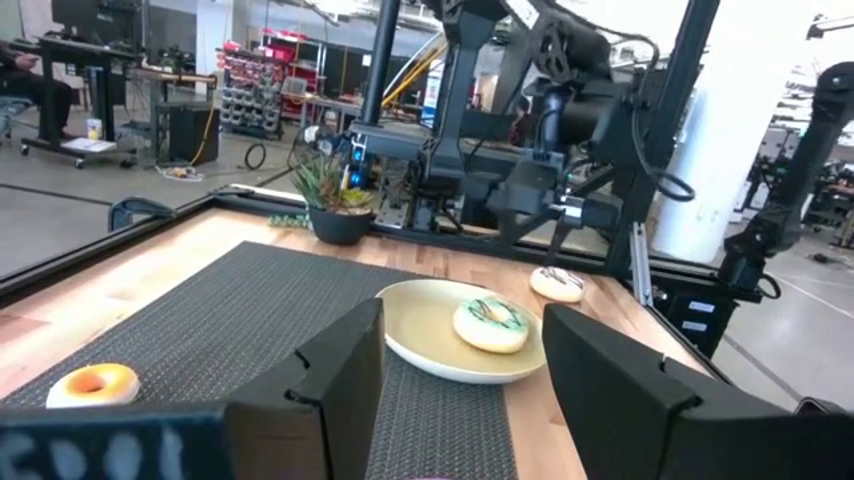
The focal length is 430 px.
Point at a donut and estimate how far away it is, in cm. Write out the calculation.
Location: (493, 324)
Edges: (458, 308), (524, 341)
Size in the image = √((524 − 458)² + (341 − 308)²) = 74 px
Physical size ≈ 7.6 cm
Depth = focal length × physical size ÷ size in the image = 430 × 7.6 ÷ 74 = 44.2 cm
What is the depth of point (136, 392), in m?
0.278
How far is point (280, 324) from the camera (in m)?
0.381
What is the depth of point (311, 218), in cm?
61.3
